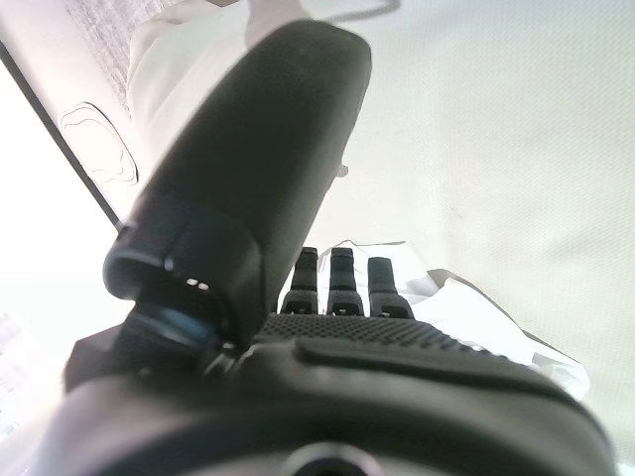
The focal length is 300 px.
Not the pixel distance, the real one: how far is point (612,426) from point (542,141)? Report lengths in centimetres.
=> 33.7cm
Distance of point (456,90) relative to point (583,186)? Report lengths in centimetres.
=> 12.8cm
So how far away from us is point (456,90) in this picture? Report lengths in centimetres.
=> 27.1cm
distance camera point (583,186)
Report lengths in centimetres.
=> 23.5cm
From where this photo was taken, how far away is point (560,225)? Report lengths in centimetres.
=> 25.5cm
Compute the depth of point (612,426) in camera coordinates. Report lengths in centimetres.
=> 32.3cm
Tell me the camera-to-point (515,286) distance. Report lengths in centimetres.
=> 30.2cm
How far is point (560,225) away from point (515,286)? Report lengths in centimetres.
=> 7.5cm
